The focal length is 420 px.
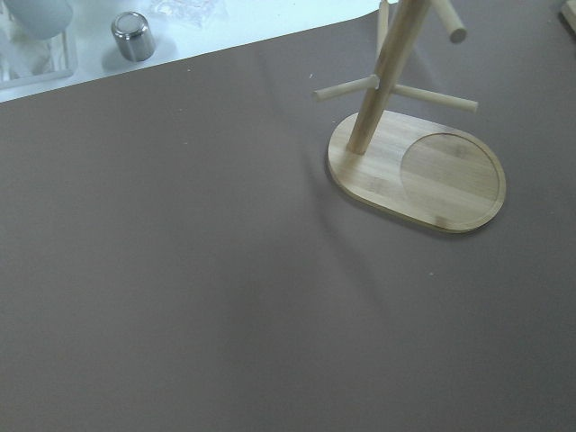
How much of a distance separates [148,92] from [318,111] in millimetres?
219

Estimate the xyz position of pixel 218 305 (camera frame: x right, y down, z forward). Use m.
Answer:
(-0.074, 0.092, 0.444)

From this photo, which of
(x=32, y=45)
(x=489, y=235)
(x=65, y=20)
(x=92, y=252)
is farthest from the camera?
(x=32, y=45)

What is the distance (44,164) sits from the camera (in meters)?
0.494

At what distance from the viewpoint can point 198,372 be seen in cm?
41.9

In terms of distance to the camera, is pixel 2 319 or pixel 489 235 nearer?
pixel 2 319

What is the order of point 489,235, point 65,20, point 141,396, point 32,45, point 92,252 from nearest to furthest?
1. point 141,396
2. point 92,252
3. point 489,235
4. point 65,20
5. point 32,45

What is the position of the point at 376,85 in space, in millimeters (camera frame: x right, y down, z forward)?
(82, -124, 389)

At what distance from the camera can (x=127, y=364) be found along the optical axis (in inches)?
16.45

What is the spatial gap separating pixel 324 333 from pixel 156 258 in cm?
19.9

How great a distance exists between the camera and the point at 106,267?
45.3 cm

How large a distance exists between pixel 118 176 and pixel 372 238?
1.000 ft

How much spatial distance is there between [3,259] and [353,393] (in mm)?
396

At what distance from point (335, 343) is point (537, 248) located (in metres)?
0.264

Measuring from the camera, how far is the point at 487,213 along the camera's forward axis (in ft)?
1.606

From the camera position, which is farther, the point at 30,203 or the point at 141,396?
the point at 30,203

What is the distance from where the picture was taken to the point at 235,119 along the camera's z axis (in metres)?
0.529

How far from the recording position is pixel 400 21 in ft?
1.057

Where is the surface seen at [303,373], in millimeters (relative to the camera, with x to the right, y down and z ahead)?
(15, 157, 423)

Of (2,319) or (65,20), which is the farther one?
(65,20)

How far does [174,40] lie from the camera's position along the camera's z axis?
69.3 centimetres

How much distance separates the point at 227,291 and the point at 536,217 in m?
0.375

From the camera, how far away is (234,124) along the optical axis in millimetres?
526
